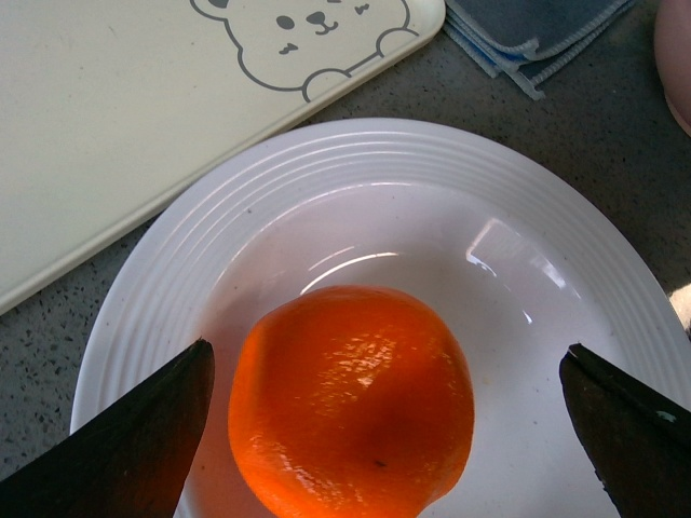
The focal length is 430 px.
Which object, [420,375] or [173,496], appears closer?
[173,496]

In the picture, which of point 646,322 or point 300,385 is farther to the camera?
point 646,322

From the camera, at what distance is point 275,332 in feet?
0.380

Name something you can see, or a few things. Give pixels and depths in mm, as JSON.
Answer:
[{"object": "glossy orange", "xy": [351, 405], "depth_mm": 103}, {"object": "white ribbed plate", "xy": [356, 162], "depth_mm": 170}]

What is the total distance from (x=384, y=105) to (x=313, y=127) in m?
0.072

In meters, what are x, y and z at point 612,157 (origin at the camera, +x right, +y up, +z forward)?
(0.149, 0.060, 0.237)

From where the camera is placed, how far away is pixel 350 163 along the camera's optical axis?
17.0 cm

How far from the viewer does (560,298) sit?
174mm

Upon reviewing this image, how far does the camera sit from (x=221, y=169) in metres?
0.155

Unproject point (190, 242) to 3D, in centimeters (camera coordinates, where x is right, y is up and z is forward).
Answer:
(-5.2, 0.8, 14.6)

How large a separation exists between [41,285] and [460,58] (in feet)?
0.781

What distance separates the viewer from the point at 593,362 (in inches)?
3.62

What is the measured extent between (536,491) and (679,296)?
4.96 inches

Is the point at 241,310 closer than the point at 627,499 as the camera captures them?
No

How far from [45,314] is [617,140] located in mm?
295

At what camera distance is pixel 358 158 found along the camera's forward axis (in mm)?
171

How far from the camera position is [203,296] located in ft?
0.473

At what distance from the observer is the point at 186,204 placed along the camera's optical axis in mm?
149
